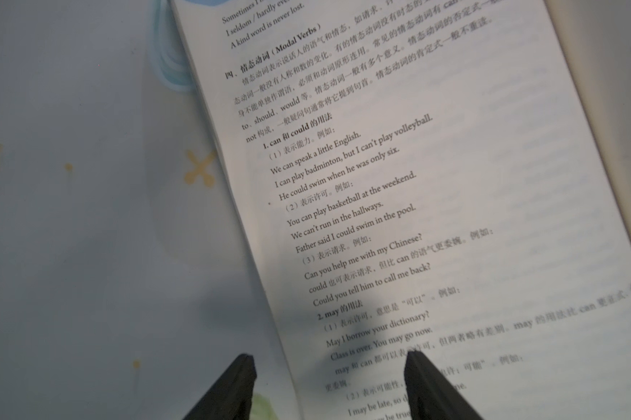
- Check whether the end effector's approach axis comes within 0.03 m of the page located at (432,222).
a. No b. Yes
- a
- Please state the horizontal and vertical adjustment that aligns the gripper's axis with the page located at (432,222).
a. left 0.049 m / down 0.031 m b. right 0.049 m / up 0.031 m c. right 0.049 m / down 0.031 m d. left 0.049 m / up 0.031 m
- b
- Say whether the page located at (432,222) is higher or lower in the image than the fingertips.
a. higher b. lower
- a
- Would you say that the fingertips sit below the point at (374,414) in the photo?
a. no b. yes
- a
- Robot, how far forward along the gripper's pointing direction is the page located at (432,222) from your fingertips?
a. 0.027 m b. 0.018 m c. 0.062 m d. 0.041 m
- d
